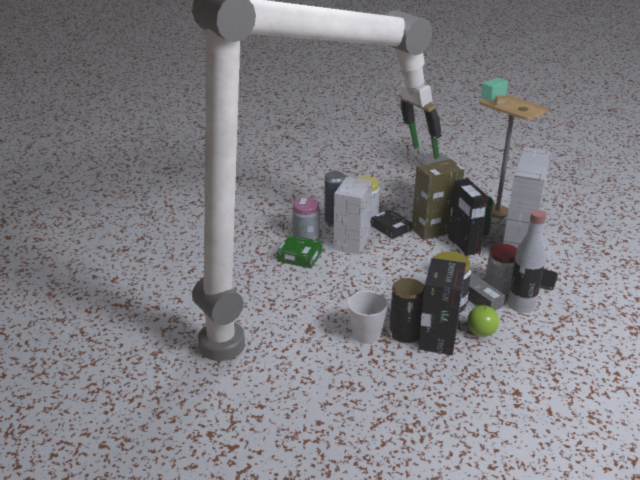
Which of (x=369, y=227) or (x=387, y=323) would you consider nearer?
(x=387, y=323)

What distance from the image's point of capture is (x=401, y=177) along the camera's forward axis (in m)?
2.078

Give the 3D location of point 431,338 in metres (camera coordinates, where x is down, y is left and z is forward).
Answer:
(0.194, -0.220, 1.430)

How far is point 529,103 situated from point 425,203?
35.1 centimetres

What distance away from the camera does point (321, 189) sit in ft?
6.622

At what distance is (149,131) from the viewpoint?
2349 mm

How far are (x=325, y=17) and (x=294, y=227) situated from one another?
2.105 ft

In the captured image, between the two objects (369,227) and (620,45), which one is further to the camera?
(620,45)

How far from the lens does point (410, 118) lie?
1571 millimetres

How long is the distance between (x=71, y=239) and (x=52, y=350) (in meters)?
0.421

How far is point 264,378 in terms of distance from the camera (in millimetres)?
1387

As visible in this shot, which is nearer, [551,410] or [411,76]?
[551,410]

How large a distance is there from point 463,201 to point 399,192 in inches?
13.13

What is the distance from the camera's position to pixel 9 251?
175.8cm

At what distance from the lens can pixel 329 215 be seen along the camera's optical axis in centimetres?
183.9

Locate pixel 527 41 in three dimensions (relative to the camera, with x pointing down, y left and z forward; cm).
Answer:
(-85.8, -89.7, 313.2)

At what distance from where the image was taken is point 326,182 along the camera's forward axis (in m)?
1.796

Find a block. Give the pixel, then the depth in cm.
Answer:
(494, 88), 175.1 cm
